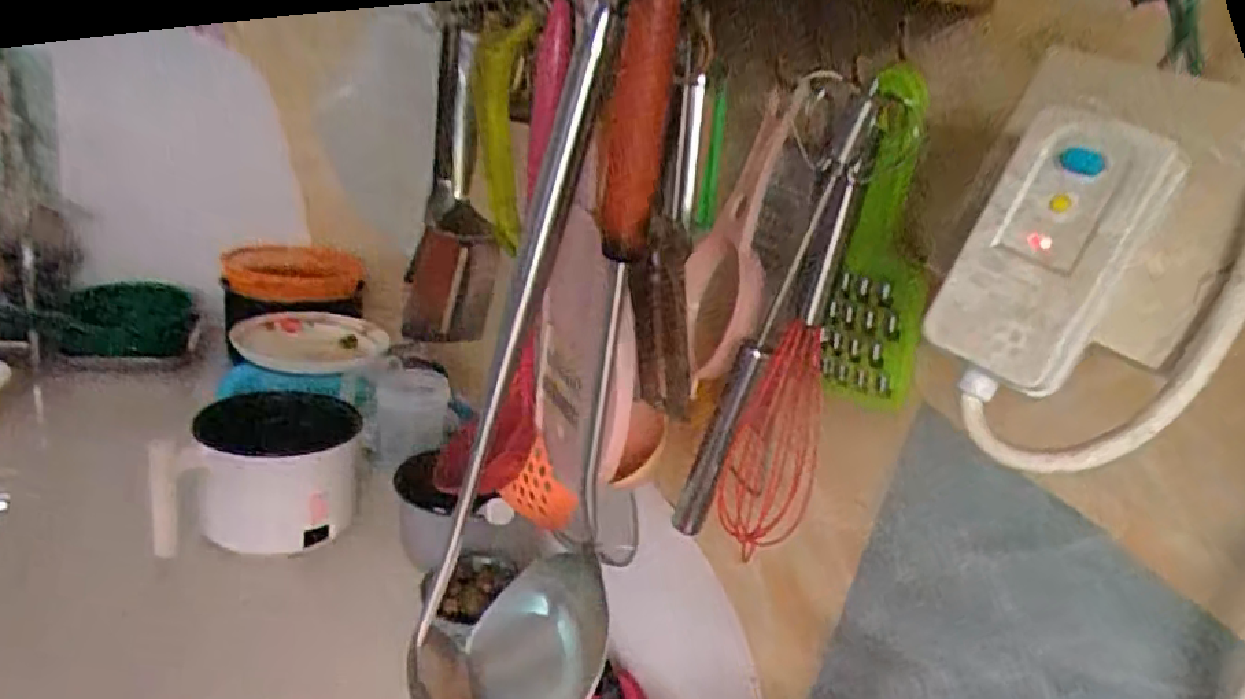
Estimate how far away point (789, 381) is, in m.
0.399
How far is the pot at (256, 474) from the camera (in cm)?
87.5
